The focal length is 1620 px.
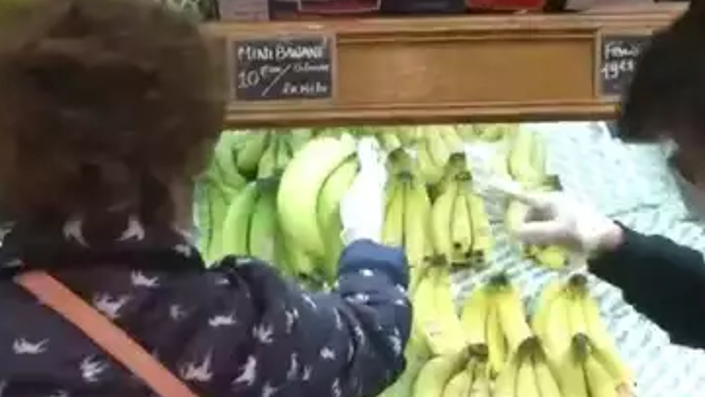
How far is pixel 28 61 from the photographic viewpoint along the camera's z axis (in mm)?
1337

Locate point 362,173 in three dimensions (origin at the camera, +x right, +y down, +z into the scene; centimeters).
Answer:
(1, -3, 204)

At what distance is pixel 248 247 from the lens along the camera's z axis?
2288mm

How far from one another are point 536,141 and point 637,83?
3.43 feet

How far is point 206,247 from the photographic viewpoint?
231 centimetres

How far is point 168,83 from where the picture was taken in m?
1.37

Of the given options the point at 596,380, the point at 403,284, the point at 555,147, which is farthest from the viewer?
the point at 555,147

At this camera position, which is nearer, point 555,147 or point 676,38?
point 676,38

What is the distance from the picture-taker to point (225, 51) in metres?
1.71

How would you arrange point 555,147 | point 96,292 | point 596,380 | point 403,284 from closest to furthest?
point 96,292
point 403,284
point 596,380
point 555,147

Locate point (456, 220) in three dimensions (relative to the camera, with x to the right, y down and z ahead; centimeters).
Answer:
(15, 3, 240)

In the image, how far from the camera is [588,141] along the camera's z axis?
263cm

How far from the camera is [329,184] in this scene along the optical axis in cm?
228

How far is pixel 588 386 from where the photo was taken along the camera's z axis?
6.94ft

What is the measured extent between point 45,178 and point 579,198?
127 centimetres

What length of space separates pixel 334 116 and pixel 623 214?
775mm

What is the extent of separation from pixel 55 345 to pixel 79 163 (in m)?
0.15

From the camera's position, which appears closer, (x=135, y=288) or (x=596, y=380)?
(x=135, y=288)

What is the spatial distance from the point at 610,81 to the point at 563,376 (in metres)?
0.51

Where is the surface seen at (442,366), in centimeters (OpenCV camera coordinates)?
(12, 22, 213)

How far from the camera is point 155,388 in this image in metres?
1.36

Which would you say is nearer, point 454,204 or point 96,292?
point 96,292

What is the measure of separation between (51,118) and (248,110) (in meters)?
0.45
